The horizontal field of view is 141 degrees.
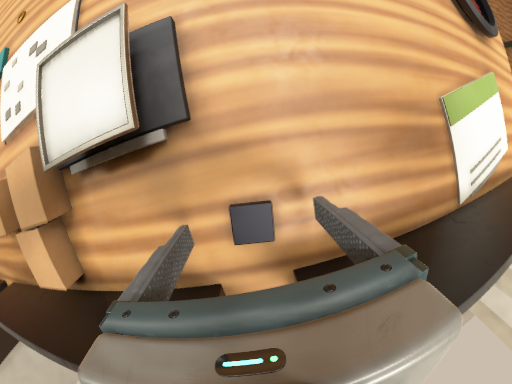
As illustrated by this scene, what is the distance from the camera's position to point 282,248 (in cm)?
25.6

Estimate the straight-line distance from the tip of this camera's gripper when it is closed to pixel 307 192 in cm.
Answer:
8.0

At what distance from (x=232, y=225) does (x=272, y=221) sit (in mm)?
46

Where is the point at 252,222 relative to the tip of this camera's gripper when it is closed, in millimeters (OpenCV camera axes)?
(0, 4, 27)

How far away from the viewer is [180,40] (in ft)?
0.627

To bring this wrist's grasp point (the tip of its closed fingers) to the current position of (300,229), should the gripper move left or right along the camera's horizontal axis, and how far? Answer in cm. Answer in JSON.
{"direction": "right", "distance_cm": 5.9}

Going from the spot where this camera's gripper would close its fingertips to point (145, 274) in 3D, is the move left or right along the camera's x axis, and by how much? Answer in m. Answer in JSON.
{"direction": "left", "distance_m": 0.068}

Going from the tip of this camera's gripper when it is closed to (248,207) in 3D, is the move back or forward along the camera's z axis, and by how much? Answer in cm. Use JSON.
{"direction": "forward", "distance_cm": 2.3}

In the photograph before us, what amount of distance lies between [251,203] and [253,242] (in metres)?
0.047

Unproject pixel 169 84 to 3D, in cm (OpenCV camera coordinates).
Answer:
(-9.4, -11.6, 19.1)

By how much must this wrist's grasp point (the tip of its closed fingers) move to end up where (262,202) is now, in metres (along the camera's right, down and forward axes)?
(0.011, -0.019, 0.026)

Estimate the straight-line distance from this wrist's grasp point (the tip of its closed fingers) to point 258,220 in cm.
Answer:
2.8

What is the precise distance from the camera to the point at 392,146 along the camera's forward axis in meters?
0.232

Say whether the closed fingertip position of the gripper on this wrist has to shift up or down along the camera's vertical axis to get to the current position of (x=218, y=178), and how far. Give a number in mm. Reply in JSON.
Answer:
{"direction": "up", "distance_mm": 46}

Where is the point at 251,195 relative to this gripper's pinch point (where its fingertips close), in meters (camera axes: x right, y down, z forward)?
(-0.001, -0.027, 0.032)

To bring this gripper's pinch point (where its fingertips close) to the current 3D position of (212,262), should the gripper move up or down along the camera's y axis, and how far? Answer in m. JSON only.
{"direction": "down", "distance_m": 0.061}

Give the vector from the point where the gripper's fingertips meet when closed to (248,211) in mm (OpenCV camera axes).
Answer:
(-4, -9, 24)

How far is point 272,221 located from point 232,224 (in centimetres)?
4.6

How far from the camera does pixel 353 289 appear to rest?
0.060m

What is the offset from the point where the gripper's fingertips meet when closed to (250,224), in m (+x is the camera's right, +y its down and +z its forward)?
(-0.002, 0.006, 0.028)
